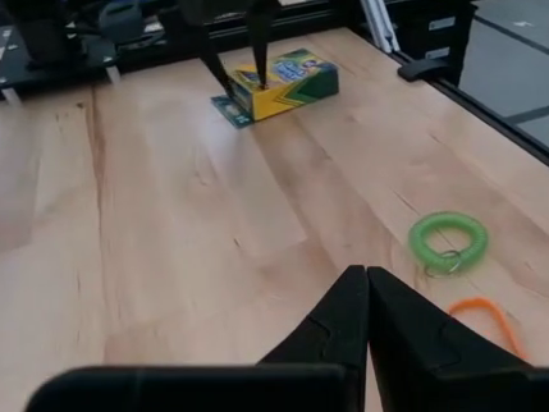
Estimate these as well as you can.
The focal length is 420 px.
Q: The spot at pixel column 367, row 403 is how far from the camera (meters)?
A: approx. 0.194 meters
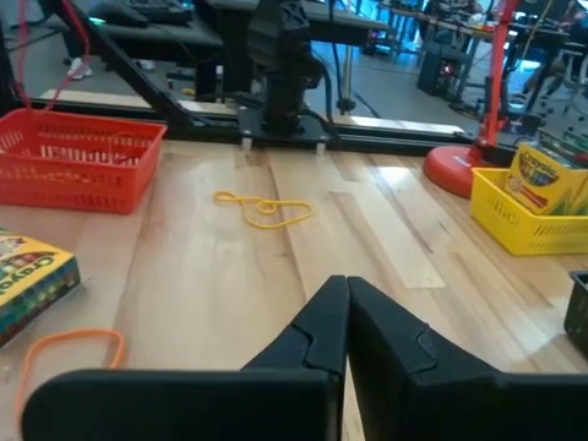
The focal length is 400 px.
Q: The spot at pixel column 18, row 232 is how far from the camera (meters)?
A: approx. 0.347 meters
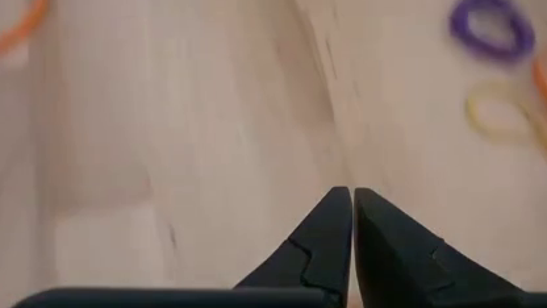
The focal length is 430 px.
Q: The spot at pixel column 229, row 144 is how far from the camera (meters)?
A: approx. 0.208 meters
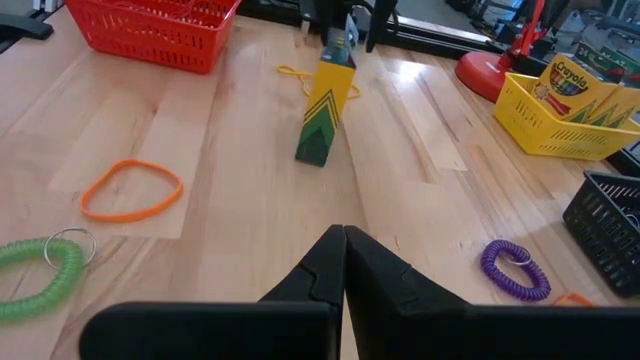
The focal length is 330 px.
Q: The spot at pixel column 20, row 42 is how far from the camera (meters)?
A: approx. 0.323 meters
